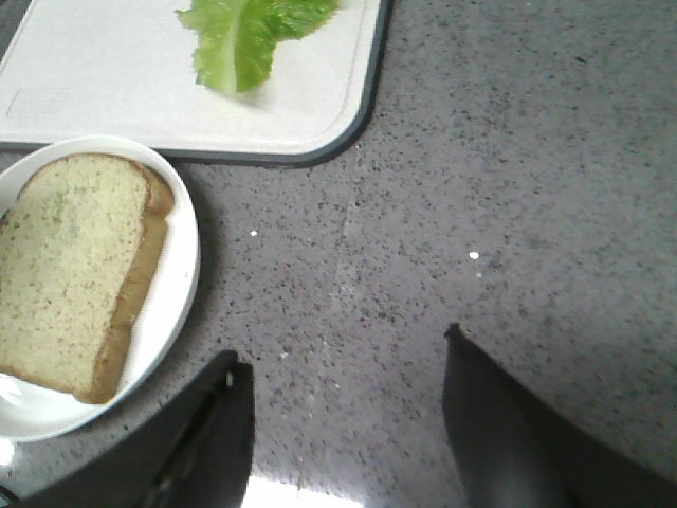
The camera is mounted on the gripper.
The plate near (181,266) vs the spot at (406,453), which is nearer the lens?
spot at (406,453)
The spot at (595,443) vs the spot at (204,254), which is nearer the lens?
spot at (595,443)
The spot at (46,301) vs the spot at (19,184), which is nearer the lens?
spot at (46,301)
Under 750 mm from the camera, the spot at (287,171)? Yes or no?
Yes.
